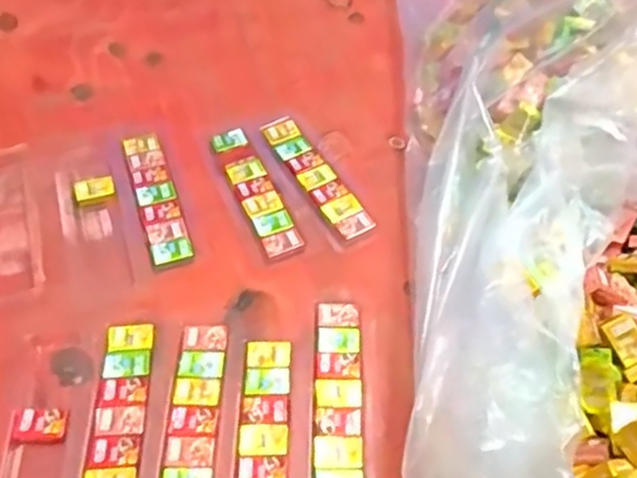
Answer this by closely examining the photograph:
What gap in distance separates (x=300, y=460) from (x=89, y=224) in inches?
8.68

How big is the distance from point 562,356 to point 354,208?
19.7 cm

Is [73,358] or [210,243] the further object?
[210,243]

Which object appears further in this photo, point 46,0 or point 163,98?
point 46,0

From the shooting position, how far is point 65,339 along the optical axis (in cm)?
40.7

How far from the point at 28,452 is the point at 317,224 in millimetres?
219

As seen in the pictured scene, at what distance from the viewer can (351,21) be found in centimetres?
62.3

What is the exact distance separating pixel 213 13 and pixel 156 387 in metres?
0.393

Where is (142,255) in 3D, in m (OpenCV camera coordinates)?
(-0.114, 0.011, 0.439)

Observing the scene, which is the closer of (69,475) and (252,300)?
(69,475)

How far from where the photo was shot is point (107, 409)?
1.229 feet

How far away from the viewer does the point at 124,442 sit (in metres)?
0.363

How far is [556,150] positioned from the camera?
0.388m

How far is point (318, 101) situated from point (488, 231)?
22.5cm

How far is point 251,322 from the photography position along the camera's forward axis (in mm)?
413

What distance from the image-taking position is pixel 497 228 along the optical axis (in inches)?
14.93

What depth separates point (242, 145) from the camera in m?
0.500

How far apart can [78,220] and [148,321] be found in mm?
105

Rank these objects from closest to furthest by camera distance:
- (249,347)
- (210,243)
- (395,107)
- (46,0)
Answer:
(249,347) < (210,243) < (395,107) < (46,0)

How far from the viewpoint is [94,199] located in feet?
1.536

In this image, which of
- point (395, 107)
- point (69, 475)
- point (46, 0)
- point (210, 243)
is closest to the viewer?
point (69, 475)

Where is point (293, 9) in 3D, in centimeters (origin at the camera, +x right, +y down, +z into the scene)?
(-2.4, -21.9, 63.9)

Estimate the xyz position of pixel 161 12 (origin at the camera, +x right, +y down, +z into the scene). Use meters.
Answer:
(-0.149, -0.215, 0.642)
